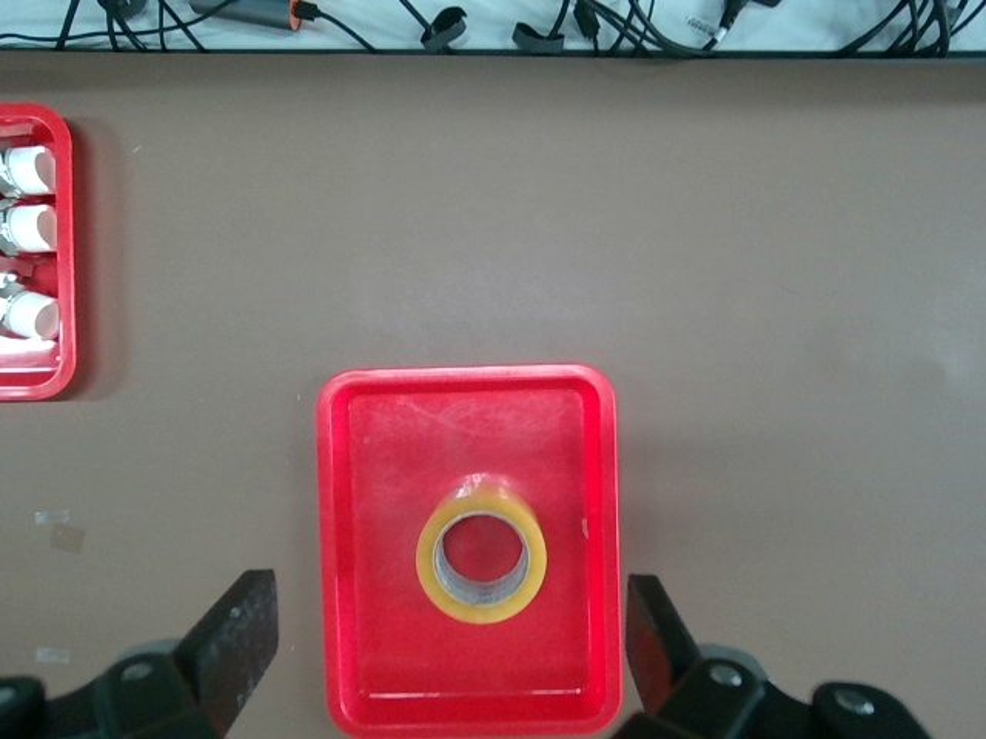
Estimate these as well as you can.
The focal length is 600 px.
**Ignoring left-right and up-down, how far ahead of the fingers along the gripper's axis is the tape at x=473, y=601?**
13.1 in more.

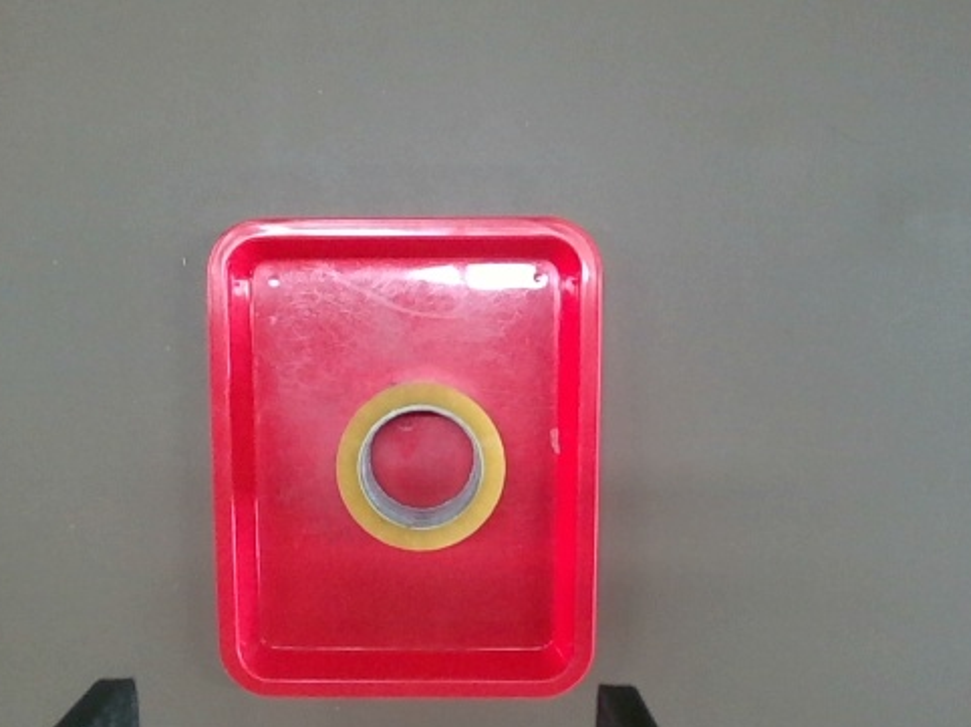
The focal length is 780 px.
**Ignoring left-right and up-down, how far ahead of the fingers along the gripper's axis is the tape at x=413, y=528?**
13.7 in more.

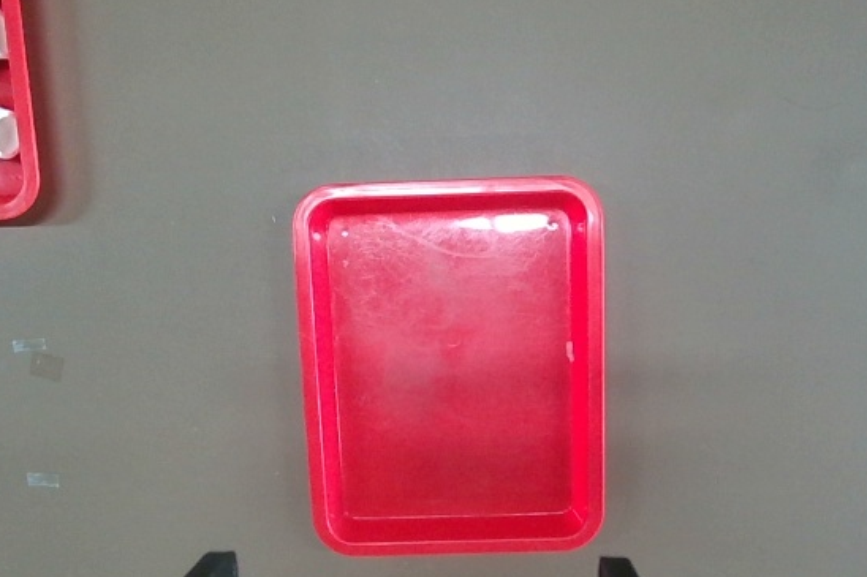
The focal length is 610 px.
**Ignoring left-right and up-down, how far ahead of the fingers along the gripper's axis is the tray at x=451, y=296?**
15.9 in more.

